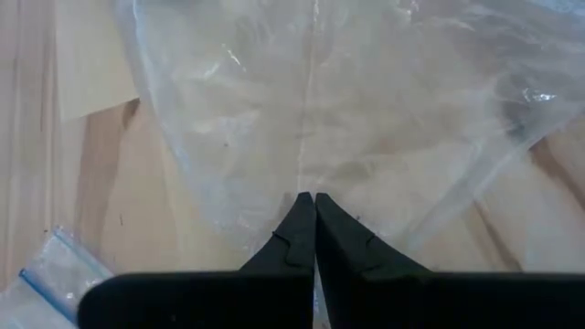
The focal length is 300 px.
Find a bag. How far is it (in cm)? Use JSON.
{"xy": [347, 100], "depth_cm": 12.2}
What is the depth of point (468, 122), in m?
0.111
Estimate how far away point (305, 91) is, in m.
0.126
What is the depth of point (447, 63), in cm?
11.9
